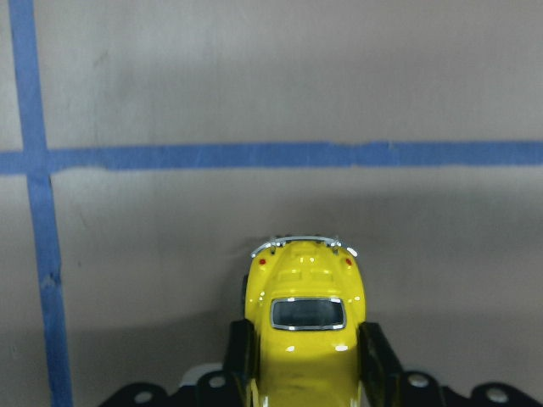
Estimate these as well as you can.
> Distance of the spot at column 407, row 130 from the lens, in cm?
The depth is 15.8 centimeters.
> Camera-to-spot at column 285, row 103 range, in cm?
15.9 centimeters or so.
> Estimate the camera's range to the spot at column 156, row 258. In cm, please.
16.9 centimeters.
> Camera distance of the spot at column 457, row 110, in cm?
That's 15.7 centimeters.
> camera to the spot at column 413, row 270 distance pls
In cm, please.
About 16.6 centimeters.
